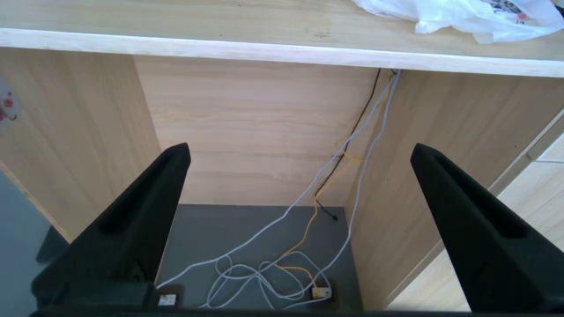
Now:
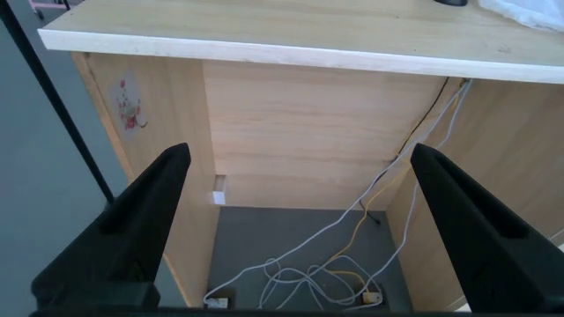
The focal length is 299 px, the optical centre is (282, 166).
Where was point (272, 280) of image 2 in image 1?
[222, 276]
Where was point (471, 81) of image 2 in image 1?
[398, 73]
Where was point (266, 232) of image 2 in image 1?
[221, 228]
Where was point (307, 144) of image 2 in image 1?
[252, 140]
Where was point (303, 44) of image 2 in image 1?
[85, 26]
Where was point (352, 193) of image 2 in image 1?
[307, 189]
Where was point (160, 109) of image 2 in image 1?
[48, 101]
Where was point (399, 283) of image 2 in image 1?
[350, 279]
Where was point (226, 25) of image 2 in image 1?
[21, 9]
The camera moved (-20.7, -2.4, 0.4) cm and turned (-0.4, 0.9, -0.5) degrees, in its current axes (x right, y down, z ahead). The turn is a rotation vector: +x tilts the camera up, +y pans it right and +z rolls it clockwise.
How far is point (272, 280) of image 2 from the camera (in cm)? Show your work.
Match in image 1: (222, 276)
Lens distortion: small
Corrected for the turn = (222, 276) rotated by (0.4, -0.9, 0.5) degrees = (216, 273)
Parallax in x = 216 - 272 = -56 px
Pixels from centre = 216 - 282 = -66 px
Depth = (focal length * move right - pixels from centre * move ahead) / parallax = (299 * (-20.7) - (-66) * 0.4) / (-56) = (-6189.3 - (-26.4)) / (-56) = -6162.9 / (-56) = 110.1 cm
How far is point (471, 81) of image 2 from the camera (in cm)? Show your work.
Match in image 1: (398, 73)
Lens distortion: small
Corrected for the turn = (398, 73) rotated by (0.4, -0.9, 0.5) degrees = (394, 72)
Parallax in x = 394 - 471 = -77 px
Pixels from centre = 394 - 282 = 112 px
Depth = (focal length * move right - pixels from centre * move ahead) / parallax = (299 * (-20.7) - 112 * 0.4) / (-77) = (-6189.3 - 44.8) / (-77) = -6234.1 / (-77) = 81.0 cm
